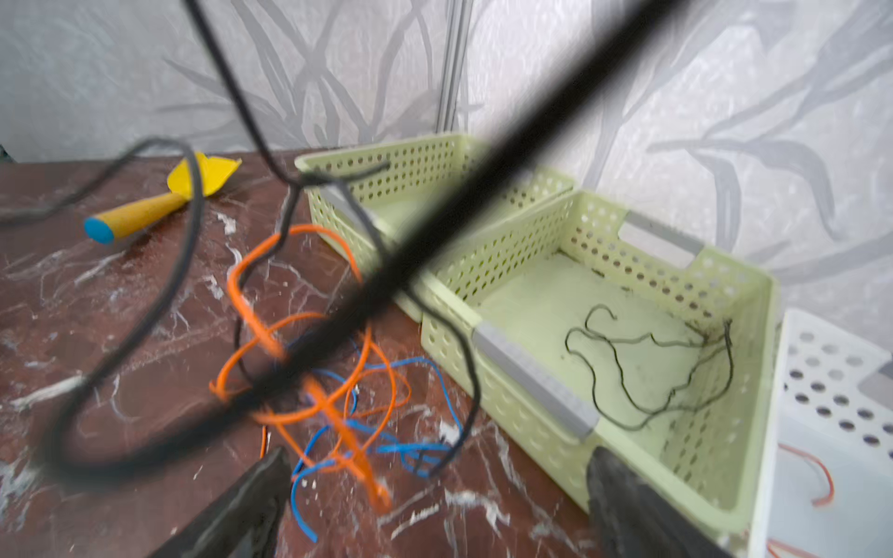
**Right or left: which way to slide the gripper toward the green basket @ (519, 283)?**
Should be right.

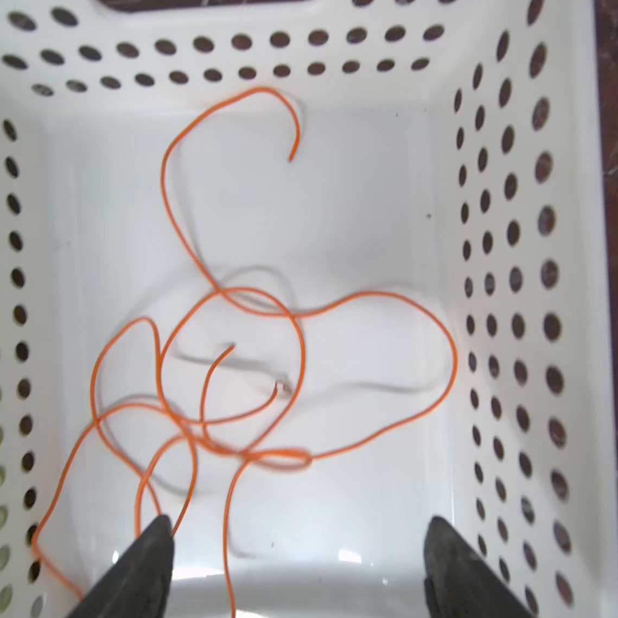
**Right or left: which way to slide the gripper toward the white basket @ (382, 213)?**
Should be right.

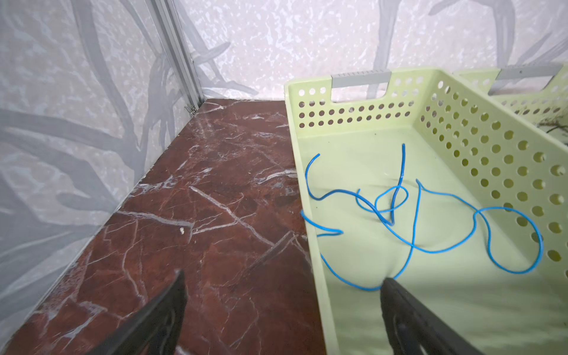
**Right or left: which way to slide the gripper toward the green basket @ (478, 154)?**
Should be right.

